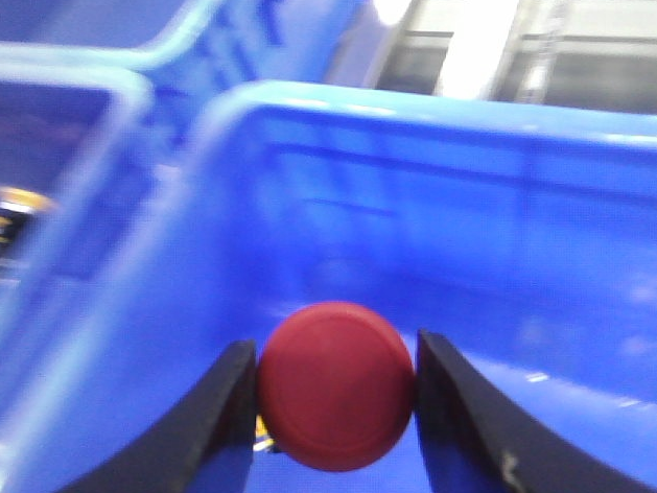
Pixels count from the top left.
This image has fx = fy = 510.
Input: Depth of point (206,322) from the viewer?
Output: The camera sees point (206,322) at a depth of 25.2 cm.
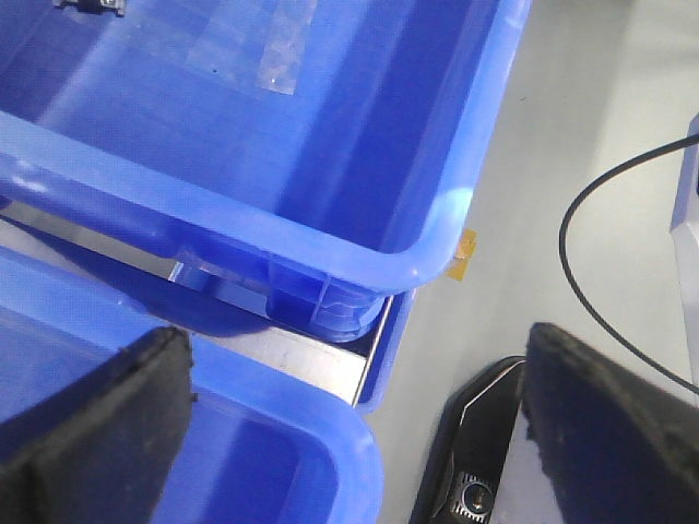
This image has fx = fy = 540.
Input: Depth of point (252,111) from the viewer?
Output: The camera sees point (252,111) at a depth of 44.1 cm.
